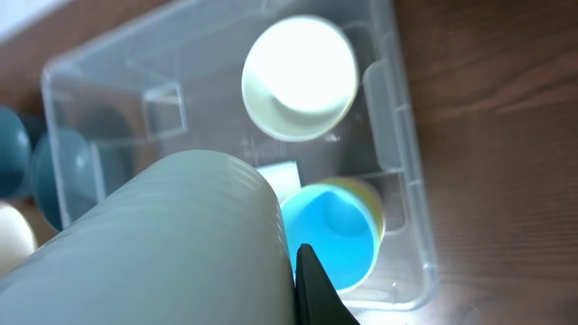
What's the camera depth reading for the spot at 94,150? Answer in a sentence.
I'd say 40.6 cm.

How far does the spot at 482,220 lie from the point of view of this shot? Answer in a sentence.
It's roughly 29.2 cm from the lens.

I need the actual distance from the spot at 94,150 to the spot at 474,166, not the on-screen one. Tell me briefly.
roughly 47.1 cm

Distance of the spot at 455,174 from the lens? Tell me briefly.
About 29.9 cm.

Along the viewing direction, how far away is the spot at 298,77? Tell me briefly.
Close to 29.8 cm.

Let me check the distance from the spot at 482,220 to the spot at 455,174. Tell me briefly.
Just about 5.2 cm.

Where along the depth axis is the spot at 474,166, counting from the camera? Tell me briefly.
About 29.2 cm from the camera.

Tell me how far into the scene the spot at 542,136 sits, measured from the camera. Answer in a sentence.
Its depth is about 26.9 cm.

